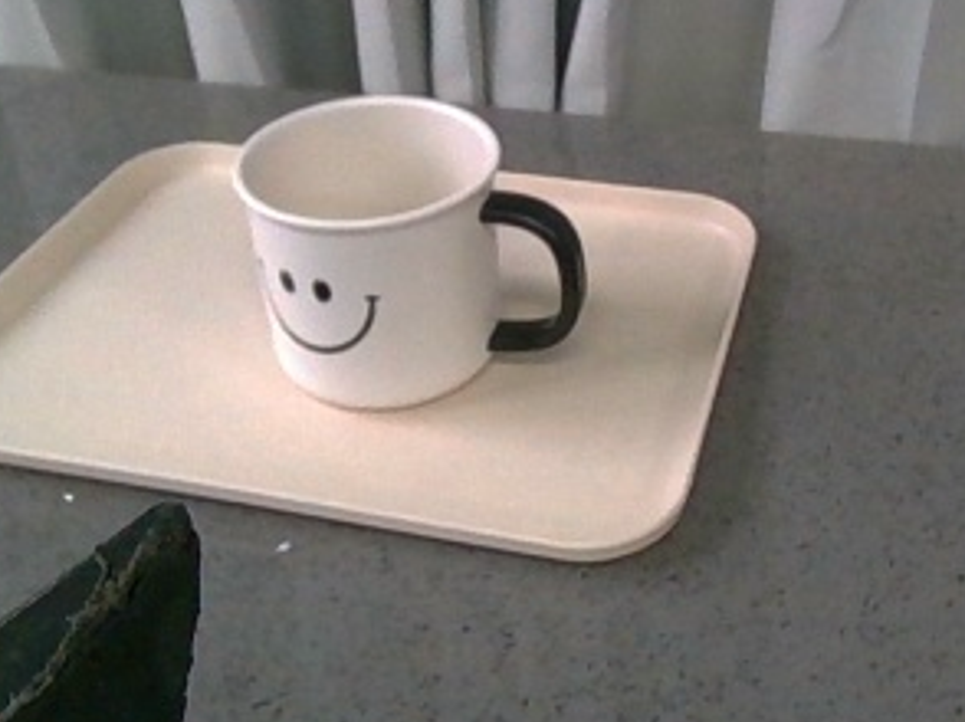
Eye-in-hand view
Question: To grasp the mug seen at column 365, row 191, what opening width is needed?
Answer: The mug seen at column 365, row 191: about 10.8 centimetres.

